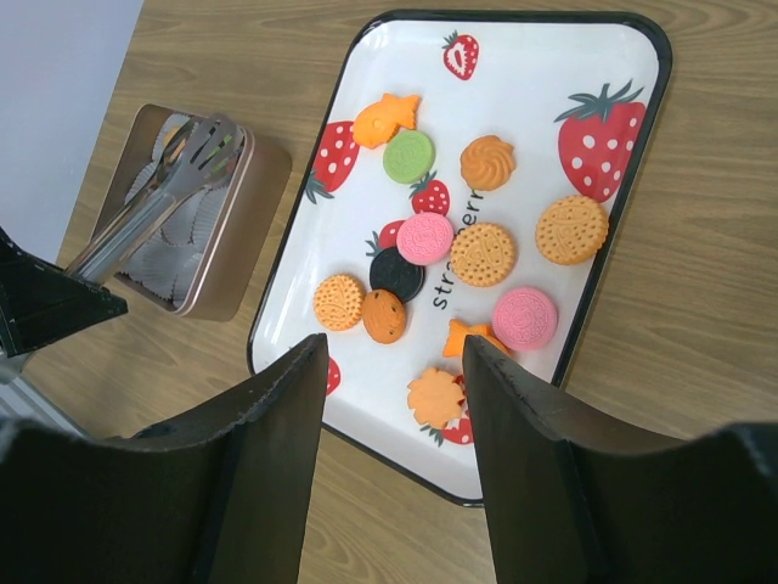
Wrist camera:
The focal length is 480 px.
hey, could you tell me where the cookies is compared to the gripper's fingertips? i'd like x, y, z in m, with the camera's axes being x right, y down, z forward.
(0.066, -0.045, 0.191)

